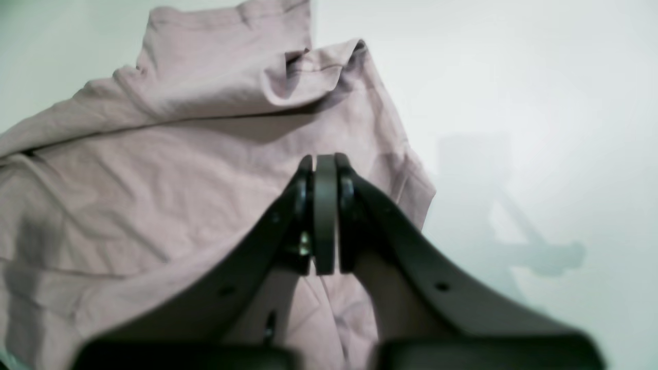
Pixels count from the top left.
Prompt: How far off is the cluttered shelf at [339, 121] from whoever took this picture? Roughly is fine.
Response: I don't see any cluttered shelf in this image.

